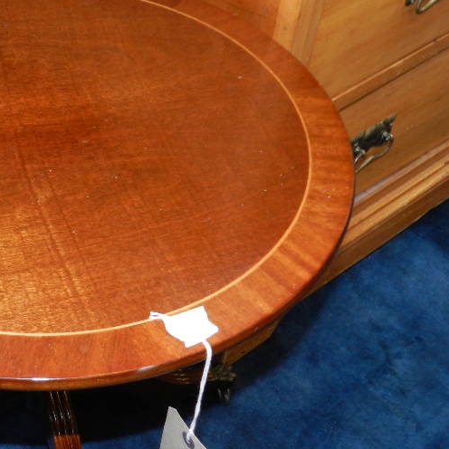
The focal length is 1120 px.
> What depth would a depth sensor at the camera report for the brass drawer handle located at [371, 142]? Tell me briefly.
Estimated at 49.4 inches.
> What depth would a depth sensor at the camera report for the spot at [236, 202]? Tell me briefly.
Estimated at 34.3 inches.
> What depth would a depth sensor at the camera report for the table top? Tell me briefly.
Estimated at 35.1 inches.
> What depth would a depth sensor at the camera report for the spot at [116, 86]? Tell me briefly.
Estimated at 37.9 inches.
> What depth would a depth sensor at the camera report for the spot at [92, 302]? Tell me briefly.
Estimated at 31.9 inches.
> What depth would a depth sensor at the camera report for the spot at [162, 391]? Tell me briefly.
Estimated at 48.9 inches.
